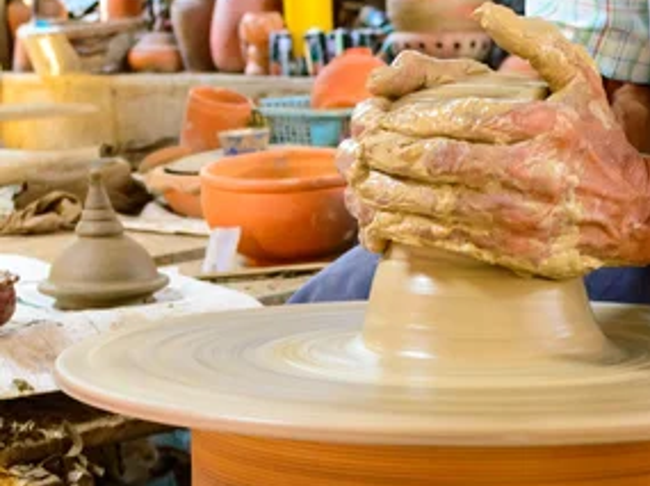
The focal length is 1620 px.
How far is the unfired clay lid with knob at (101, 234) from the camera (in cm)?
319.1
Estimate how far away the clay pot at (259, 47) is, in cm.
725.8
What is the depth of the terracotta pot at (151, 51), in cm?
810.9
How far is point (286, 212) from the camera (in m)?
3.879
